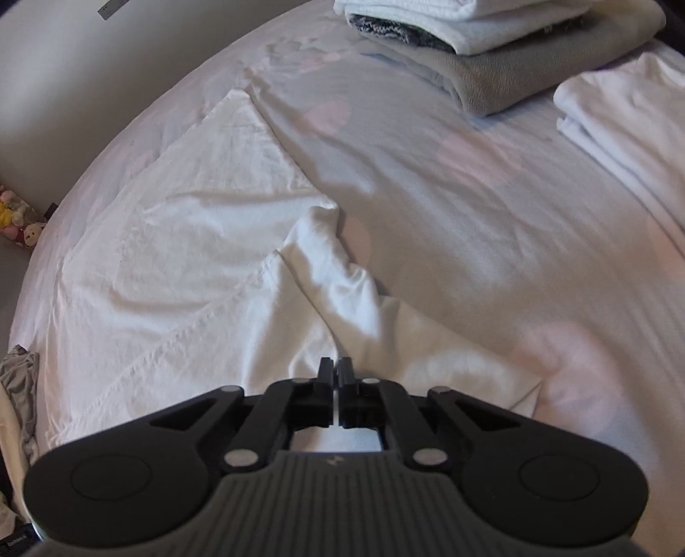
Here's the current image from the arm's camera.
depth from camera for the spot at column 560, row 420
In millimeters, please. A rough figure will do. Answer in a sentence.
Seen from the camera, the spot at column 560, row 420 lies at a depth of 128 mm.
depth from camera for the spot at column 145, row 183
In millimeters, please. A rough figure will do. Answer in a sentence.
Seen from the camera, the spot at column 145, row 183 lies at a depth of 442 mm.
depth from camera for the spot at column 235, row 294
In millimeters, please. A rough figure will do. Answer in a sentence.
Seen from the camera, the spot at column 235, row 294 lies at a depth of 238 mm.
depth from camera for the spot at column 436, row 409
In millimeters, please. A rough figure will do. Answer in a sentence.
Seen from the camera, the spot at column 436, row 409 lies at a depth of 80 mm.
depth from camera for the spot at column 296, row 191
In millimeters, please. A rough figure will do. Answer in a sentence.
Seen from the camera, the spot at column 296, row 191 lies at a depth of 278 mm.
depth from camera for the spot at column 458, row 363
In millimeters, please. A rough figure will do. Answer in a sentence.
Seen from the camera, the spot at column 458, row 363 lies at a depth of 162 mm.
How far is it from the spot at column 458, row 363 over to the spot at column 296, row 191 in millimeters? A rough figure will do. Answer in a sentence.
The straight-line distance between the spot at column 458, row 363 and the spot at column 296, row 191 is 198 mm.
